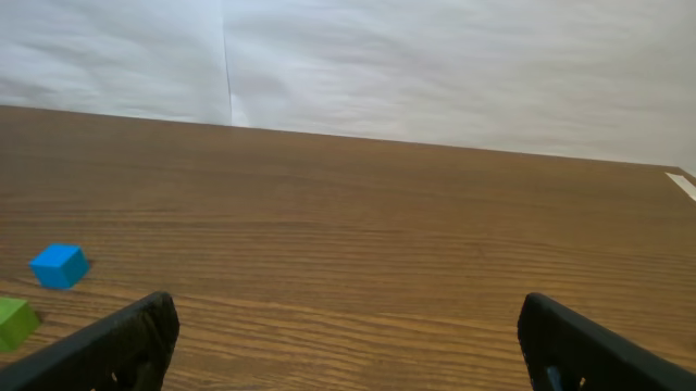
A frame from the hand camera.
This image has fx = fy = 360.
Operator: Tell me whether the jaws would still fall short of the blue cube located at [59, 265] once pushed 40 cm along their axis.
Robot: no
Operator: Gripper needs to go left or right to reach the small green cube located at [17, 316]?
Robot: Left, as far as I can tell.
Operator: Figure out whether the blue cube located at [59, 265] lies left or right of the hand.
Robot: I'm going with left.
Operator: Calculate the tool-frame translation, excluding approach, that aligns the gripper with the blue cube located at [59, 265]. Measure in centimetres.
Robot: To line the gripper up with the blue cube located at [59, 265] in its own frame, it should move 24.4 cm to the left and 11.5 cm down.
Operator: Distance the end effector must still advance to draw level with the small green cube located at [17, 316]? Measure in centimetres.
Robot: About 10.7 cm along the axis.
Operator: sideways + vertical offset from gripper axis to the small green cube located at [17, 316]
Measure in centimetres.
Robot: The gripper should go 23.9 cm to the left and 12.1 cm down.
